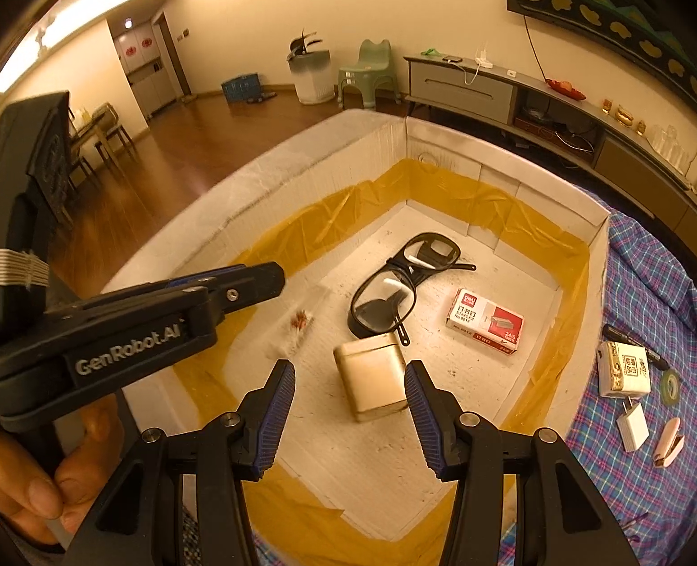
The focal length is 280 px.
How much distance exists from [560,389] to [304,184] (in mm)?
221

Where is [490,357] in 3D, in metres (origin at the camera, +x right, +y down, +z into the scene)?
(0.123, 0.064, 0.213)

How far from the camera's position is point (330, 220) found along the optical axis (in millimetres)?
250

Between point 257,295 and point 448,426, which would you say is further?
point 257,295

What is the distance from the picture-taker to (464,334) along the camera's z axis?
0.23 metres

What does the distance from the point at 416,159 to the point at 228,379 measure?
0.958 ft

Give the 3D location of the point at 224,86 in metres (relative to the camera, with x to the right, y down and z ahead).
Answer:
(-1.378, -2.229, 2.314)

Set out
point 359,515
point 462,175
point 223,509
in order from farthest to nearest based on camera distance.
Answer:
point 462,175 > point 359,515 > point 223,509

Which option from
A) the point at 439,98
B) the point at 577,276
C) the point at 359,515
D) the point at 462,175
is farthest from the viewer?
the point at 439,98

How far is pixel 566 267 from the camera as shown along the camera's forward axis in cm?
20.7

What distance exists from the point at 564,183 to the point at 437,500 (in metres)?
0.27

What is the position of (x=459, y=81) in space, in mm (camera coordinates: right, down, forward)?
(566, -1041, 1058)

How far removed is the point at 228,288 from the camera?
0.10 m

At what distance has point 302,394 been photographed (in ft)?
0.71

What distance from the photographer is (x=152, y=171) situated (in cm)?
176.2

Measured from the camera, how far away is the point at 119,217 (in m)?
1.43

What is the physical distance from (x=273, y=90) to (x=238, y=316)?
122.93 inches

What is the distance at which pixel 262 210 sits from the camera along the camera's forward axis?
0.19 metres

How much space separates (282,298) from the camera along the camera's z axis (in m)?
0.26

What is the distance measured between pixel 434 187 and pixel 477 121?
1.63m

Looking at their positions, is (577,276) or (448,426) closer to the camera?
(448,426)

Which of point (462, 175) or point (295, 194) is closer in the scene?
point (295, 194)

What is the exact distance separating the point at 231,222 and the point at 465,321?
201 mm
